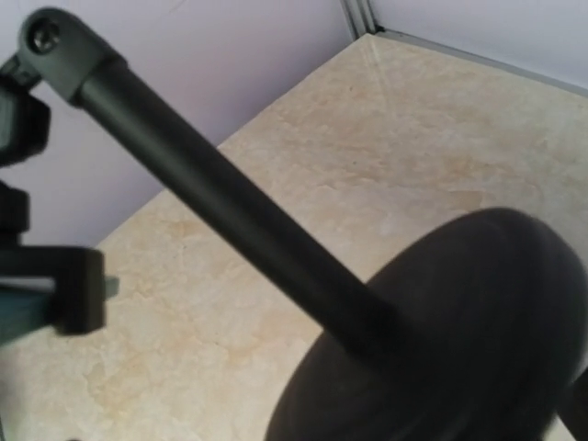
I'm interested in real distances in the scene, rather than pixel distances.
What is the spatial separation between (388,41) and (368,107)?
15.6 cm

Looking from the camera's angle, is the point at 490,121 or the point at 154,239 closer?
the point at 490,121

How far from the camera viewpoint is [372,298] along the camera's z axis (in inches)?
5.15

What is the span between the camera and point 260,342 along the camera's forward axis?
0.404 meters

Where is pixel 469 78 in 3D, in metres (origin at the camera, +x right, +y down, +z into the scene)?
(0.216, -0.171, 0.531)

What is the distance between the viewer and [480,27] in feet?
1.804

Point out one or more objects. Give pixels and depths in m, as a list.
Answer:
- pole (211,194): 0.120 m

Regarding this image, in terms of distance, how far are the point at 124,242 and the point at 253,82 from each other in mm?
294

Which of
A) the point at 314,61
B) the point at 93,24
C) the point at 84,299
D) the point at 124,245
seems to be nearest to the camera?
the point at 84,299

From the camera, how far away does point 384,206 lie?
45.3 centimetres

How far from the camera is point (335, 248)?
44.2 cm

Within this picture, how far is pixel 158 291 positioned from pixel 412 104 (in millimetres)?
362

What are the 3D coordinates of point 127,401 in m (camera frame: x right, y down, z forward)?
(-0.153, 0.171, 0.412)

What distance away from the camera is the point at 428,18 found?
617 millimetres

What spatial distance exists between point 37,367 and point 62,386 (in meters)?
0.057

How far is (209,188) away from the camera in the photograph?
0.393ft

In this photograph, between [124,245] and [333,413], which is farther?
[124,245]

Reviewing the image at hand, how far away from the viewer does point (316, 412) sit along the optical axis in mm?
127
